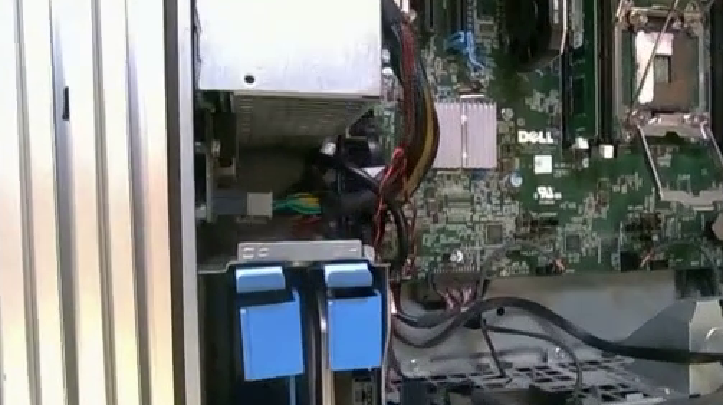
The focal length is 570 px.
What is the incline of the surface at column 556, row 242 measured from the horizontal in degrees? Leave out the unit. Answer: 2
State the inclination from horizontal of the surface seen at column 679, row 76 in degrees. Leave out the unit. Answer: 4
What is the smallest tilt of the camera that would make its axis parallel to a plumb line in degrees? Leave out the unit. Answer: 16
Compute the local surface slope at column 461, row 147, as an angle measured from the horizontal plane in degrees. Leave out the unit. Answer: 3
